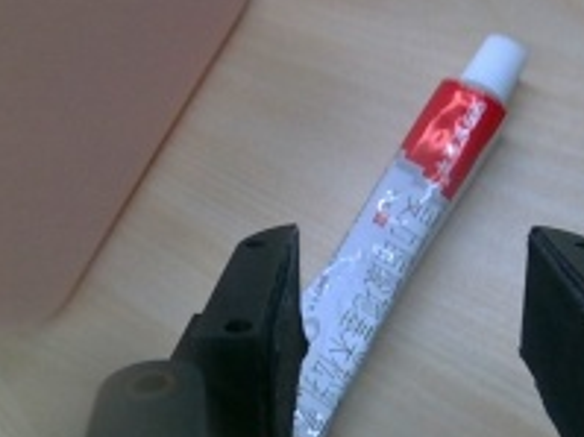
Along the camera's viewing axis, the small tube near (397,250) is 16.5 cm out.
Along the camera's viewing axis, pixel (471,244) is 17.4 cm out.
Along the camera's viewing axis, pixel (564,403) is 8.3 cm out.
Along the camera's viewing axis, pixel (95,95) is 17.9 cm out.
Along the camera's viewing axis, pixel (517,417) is 15.7 cm out.
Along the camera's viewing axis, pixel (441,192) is 16.5 cm out.
